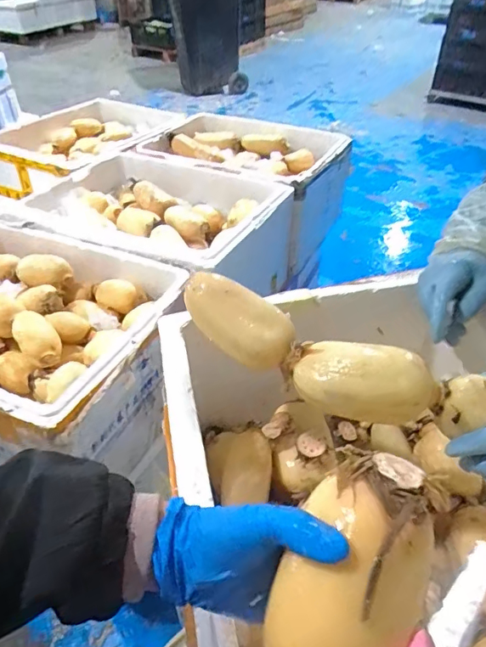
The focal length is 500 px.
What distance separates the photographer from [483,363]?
65.0cm

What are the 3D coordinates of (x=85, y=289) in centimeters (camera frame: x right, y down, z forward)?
(-35.6, -7.6, 112.4)

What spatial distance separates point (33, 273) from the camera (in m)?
1.106

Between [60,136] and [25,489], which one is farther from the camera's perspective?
[60,136]

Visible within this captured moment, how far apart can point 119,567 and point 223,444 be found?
0.405 m

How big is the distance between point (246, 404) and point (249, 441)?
10.5cm

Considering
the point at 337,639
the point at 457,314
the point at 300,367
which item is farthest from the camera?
the point at 457,314

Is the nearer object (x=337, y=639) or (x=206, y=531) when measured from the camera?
(x=337, y=639)

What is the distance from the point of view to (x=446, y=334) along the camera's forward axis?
25.89 inches

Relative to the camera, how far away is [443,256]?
634 millimetres

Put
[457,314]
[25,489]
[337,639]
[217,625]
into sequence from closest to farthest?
1. [337,639]
2. [25,489]
3. [217,625]
4. [457,314]

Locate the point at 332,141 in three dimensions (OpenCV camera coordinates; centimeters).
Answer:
(30.3, -61.6, 168.0)

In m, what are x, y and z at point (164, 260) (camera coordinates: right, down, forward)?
(-0.173, -0.139, 1.094)

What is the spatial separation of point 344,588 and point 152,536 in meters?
0.122

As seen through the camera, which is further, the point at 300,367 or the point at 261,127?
the point at 261,127

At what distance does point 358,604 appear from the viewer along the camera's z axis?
0.858 ft

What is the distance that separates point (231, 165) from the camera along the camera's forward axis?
58.01 inches

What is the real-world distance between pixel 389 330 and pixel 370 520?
0.421 meters

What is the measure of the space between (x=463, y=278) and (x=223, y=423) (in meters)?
0.401

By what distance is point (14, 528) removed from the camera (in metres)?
0.289

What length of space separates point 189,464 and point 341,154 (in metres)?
1.250

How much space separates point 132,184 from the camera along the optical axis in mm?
1456

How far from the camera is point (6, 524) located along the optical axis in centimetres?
28.8
